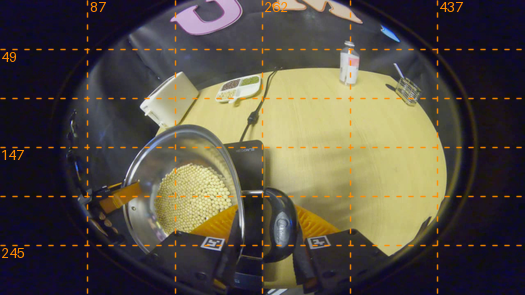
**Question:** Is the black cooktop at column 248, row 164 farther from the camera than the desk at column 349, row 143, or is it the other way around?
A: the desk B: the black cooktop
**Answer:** A: the desk

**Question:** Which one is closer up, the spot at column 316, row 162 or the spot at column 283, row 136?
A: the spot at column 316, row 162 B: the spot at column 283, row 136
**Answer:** A: the spot at column 316, row 162

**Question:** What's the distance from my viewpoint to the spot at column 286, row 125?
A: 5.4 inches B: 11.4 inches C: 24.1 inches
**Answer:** B: 11.4 inches

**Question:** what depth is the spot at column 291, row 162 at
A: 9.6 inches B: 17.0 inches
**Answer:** A: 9.6 inches

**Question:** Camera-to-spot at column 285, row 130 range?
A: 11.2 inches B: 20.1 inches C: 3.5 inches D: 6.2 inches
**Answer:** A: 11.2 inches

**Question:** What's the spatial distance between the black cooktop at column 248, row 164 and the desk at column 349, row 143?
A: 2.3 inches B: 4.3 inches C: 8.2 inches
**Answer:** C: 8.2 inches

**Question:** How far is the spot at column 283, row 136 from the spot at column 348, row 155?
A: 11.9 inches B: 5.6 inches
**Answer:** B: 5.6 inches

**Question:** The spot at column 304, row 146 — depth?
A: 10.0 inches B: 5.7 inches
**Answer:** A: 10.0 inches

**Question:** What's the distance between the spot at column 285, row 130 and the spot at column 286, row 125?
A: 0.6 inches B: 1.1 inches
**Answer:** A: 0.6 inches

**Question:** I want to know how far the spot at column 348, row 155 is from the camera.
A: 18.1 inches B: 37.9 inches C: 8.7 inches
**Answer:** C: 8.7 inches

